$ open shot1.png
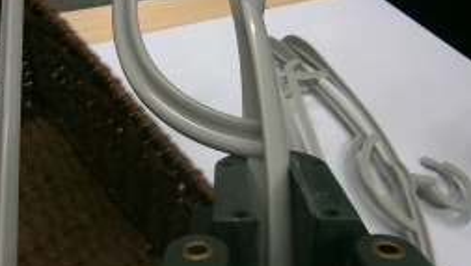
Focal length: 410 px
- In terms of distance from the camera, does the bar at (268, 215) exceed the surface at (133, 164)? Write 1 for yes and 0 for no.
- 0
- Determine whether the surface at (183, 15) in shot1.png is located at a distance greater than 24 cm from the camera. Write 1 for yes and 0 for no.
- 1
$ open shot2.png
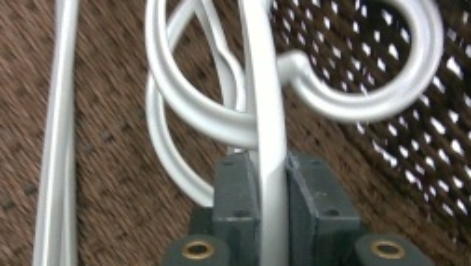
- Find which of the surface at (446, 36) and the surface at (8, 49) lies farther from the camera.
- The surface at (8, 49)
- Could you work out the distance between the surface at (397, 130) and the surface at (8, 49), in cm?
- 22.5 cm
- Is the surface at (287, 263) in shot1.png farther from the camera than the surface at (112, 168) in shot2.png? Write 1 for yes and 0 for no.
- 0
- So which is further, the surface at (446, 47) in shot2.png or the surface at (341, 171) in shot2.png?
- The surface at (341, 171) in shot2.png
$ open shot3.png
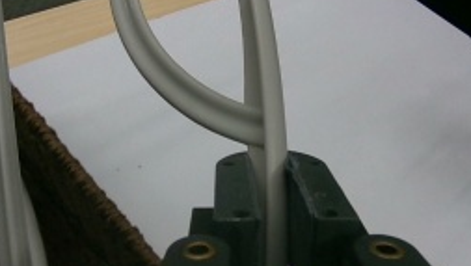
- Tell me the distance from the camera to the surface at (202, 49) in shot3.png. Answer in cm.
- 48.9 cm
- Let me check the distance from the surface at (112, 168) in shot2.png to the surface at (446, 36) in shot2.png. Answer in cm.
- 17.2 cm
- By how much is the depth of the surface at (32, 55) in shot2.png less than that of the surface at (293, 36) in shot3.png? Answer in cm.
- 30.4 cm
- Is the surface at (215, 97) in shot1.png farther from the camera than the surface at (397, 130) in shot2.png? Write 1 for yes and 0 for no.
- 1
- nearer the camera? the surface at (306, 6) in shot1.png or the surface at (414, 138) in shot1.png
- The surface at (414, 138) in shot1.png
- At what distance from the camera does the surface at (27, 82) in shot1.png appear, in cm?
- 34.5 cm
